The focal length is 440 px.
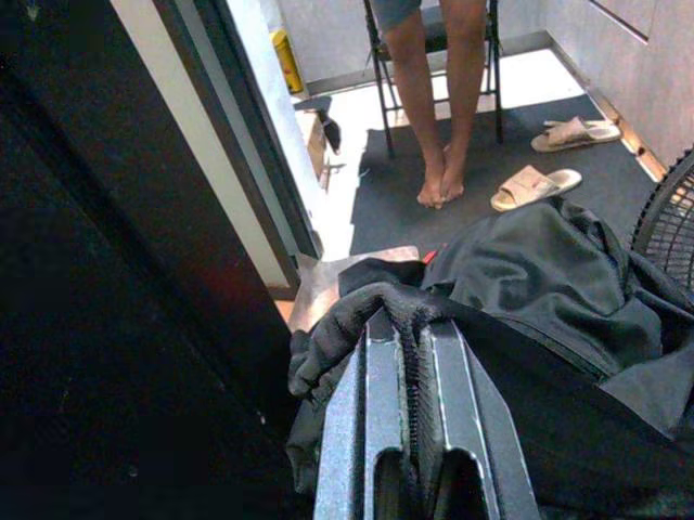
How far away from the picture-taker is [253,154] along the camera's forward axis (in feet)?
3.429

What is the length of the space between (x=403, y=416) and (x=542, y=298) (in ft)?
0.942

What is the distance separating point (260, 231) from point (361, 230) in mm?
420

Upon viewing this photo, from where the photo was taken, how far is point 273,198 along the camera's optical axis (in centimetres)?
113.3

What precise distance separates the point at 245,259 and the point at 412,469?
326mm

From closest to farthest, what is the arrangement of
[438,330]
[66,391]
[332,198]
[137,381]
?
1. [438,330]
2. [66,391]
3. [137,381]
4. [332,198]

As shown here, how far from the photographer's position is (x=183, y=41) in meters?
0.784

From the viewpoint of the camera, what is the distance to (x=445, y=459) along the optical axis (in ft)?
0.208

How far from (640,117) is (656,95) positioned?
11.3cm

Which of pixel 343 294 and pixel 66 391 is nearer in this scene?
pixel 66 391

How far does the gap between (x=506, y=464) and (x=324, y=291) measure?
1.153 m

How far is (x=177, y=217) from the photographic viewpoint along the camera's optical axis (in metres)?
0.291

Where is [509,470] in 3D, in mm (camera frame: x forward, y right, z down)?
(60, 22, 29)

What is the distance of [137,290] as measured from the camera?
210 mm

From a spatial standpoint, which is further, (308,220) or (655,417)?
(308,220)

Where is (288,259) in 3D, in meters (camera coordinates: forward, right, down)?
(1.132, -0.155, -0.006)

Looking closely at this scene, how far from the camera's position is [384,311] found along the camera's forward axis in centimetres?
9.5

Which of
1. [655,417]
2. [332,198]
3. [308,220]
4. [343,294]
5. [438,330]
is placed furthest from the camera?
[332,198]

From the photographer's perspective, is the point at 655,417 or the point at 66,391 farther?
the point at 655,417

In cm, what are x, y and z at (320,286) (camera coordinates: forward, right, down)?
(122.9, -8.1, 6.8)

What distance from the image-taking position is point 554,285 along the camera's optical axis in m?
0.348

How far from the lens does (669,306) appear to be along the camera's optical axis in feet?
1.034

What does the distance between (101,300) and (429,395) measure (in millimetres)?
169
